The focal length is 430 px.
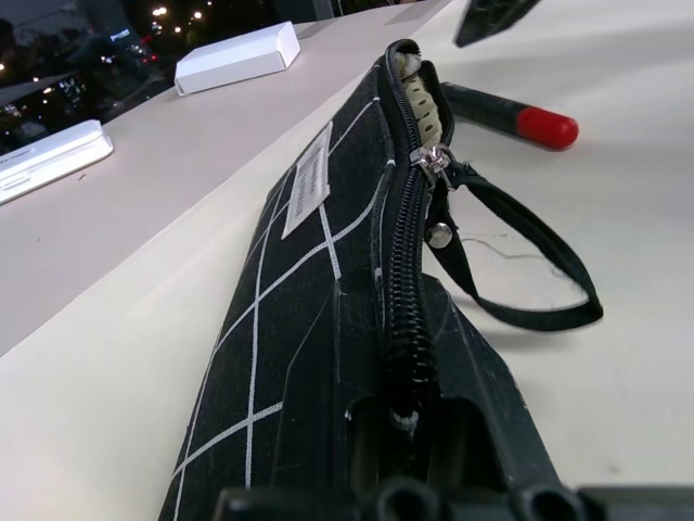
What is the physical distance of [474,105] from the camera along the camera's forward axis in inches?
11.40

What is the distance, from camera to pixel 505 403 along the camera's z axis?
0.203 ft

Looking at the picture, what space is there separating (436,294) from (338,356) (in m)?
0.023

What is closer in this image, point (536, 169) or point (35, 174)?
point (536, 169)

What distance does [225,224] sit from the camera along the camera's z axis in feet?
0.934

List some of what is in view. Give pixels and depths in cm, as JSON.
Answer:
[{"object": "white label", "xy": [307, 179], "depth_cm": 17.7}, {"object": "grid pouch", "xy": [284, 299], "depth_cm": 14.0}]

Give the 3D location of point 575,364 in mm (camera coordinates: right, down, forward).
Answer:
(74, 33, 136)

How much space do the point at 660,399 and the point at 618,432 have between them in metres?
0.017

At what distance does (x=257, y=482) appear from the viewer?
4.04 inches

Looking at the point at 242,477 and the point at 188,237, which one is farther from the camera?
the point at 188,237

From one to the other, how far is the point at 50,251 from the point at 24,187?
201 mm

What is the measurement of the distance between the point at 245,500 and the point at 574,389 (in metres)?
0.116

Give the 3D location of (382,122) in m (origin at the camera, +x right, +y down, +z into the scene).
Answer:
(0.011, -0.046, 0.139)

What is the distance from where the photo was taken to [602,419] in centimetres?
12.2

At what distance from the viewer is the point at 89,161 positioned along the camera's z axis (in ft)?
1.580

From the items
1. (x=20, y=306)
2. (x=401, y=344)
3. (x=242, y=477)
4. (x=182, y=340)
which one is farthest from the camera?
(x=20, y=306)

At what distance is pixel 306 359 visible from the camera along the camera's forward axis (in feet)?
0.234

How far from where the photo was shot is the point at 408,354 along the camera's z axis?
2.68 inches
